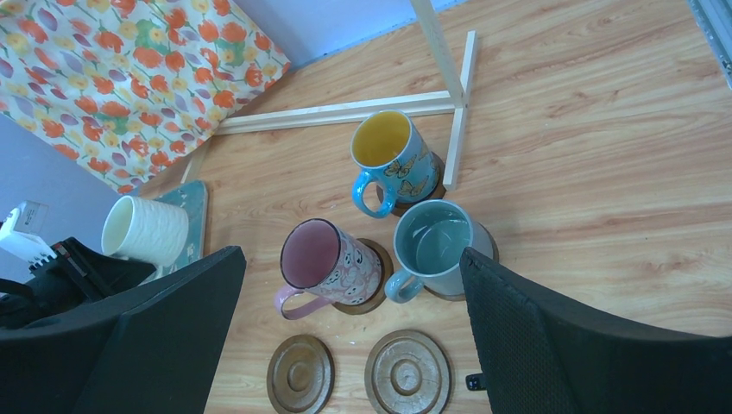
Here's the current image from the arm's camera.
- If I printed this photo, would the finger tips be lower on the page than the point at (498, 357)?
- No
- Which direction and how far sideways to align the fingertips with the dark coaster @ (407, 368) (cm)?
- Right 6.1 centimetres
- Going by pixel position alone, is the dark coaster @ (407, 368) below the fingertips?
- Yes
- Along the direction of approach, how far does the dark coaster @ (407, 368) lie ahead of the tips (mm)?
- Roughly 59 millimetres
